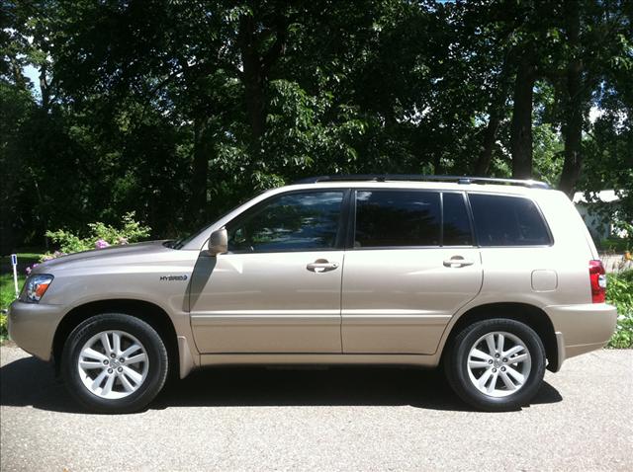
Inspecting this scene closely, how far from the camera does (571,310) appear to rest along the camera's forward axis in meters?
4.69

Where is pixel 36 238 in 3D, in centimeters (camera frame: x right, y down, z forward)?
(-1715, 15, 3791)

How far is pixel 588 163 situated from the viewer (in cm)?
1472

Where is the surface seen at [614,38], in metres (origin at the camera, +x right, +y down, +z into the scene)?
(5.44, -3.62, 11.31)

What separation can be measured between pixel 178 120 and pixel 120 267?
13.1m

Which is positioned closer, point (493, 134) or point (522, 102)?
point (522, 102)

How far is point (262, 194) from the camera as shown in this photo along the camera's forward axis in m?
4.95

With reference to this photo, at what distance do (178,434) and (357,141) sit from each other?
24.7ft

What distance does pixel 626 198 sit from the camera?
1268 centimetres

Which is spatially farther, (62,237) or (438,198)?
(62,237)

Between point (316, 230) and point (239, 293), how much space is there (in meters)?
0.77

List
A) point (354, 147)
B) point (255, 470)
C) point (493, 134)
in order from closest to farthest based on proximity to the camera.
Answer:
point (255, 470) < point (354, 147) < point (493, 134)

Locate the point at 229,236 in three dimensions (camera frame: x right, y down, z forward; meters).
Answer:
(-0.66, 0.00, 4.76)

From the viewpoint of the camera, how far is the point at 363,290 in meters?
4.62

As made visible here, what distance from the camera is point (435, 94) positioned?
14203 millimetres

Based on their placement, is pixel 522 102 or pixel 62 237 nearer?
pixel 62 237

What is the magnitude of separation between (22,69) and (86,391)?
27.3 metres

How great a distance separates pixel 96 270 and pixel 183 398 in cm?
125

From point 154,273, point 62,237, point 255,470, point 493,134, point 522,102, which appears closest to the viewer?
point 255,470

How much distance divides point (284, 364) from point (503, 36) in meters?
10.8

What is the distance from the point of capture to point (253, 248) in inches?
186

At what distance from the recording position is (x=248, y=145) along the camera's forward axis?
33.9 ft

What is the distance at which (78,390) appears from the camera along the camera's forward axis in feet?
14.9
